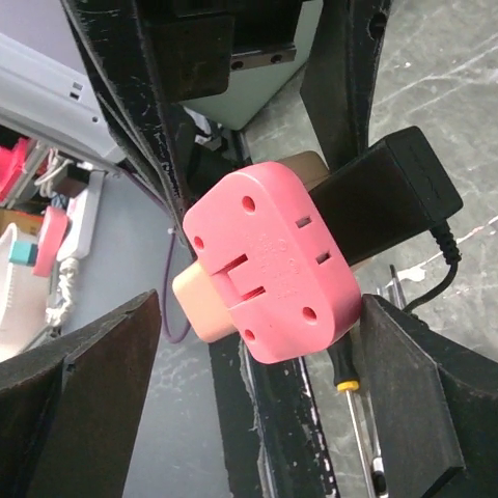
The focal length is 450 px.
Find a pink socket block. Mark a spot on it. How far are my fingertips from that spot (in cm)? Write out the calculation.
Where the fingertips would meet: pixel (260, 303), depth ~ 14.9 cm
Pink socket block: pixel (268, 253), depth ~ 14.7 cm
Ahead = object depth - fingertip depth = 14.7 - 14.9 = -0.2 cm
Right of the fingertips ~ 0.3 cm
Down from the fingertips ~ -1.6 cm
Distance = sqrt(ahead**2 + right**2 + down**2) = sqrt((-0.2)**2 + 0.3**2 + (-1.6)**2) = 1.6 cm
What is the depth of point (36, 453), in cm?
7.1
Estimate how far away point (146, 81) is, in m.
0.15
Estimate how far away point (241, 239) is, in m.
0.15
